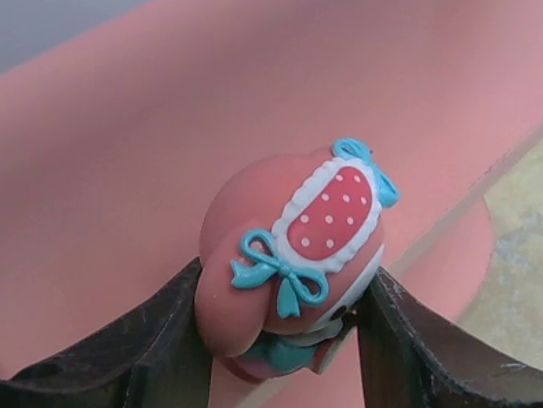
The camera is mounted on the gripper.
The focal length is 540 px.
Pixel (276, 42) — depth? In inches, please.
9.3 in
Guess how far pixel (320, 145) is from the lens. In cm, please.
19.6 cm
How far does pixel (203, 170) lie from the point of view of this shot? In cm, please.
19.2 cm
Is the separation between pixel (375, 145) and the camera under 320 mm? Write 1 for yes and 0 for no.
1
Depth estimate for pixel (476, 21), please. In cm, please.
23.8 cm
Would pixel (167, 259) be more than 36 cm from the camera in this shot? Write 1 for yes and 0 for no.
0
